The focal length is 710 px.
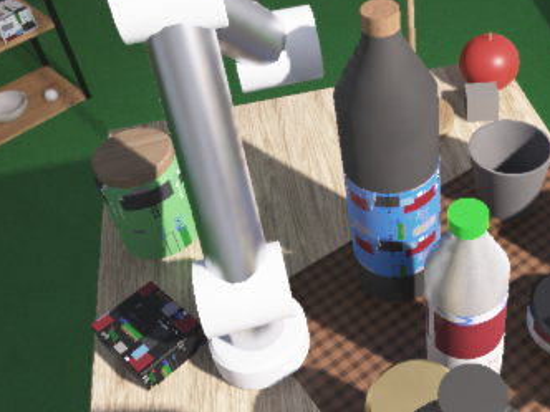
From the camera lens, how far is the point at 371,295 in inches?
28.63

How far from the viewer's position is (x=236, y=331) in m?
0.633

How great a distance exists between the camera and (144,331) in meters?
0.715

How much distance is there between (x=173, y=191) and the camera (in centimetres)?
75.8

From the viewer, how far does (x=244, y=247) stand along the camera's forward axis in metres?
0.602

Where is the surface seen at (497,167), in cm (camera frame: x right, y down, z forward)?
(25.3, -4.2, 78.9)

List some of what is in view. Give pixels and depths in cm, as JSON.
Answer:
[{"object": "jar", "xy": [144, 192], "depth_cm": 73.8}, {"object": "block", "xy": [481, 101], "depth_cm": 86.1}, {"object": "bottle", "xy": [466, 290], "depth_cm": 53.0}]

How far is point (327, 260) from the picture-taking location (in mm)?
769

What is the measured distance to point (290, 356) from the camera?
26.07 inches

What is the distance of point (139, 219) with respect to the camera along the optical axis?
2.501 ft

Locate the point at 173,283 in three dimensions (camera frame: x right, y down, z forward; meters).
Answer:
(-0.103, 0.079, 0.787)
